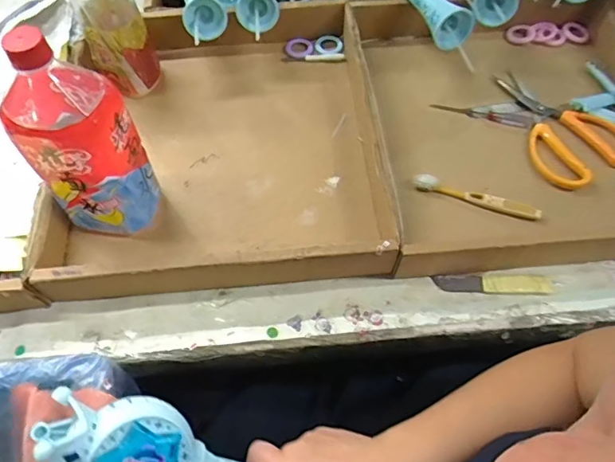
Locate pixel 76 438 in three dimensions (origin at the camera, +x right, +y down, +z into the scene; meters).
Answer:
(-0.139, 0.124, 0.296)

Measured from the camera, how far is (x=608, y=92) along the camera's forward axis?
2.064 ft

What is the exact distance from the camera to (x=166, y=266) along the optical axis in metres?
0.46

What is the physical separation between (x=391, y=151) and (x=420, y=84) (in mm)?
143

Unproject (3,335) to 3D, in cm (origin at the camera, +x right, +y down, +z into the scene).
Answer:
(-29.5, 10.2, 47.8)

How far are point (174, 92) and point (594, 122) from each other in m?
0.53

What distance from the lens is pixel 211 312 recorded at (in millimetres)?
487

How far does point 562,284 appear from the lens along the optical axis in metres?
0.51

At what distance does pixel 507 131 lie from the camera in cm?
60.7

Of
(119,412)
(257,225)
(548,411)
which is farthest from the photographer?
(257,225)

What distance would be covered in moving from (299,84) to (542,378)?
44.4 cm

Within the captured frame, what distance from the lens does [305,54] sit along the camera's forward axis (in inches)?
26.07

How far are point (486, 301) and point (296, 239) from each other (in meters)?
0.20

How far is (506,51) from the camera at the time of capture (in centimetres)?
68.2

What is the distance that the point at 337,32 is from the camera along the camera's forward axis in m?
0.67

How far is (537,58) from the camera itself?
0.69m

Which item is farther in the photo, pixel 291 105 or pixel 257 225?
pixel 291 105

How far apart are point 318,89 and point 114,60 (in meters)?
0.25

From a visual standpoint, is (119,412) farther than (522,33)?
No

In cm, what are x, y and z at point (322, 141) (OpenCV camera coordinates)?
(1.8, -10.8, 59.2)

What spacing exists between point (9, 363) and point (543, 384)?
452 mm

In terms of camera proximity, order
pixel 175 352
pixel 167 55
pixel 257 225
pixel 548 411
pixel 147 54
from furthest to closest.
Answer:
pixel 167 55 → pixel 147 54 → pixel 257 225 → pixel 175 352 → pixel 548 411

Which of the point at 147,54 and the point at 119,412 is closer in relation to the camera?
the point at 119,412
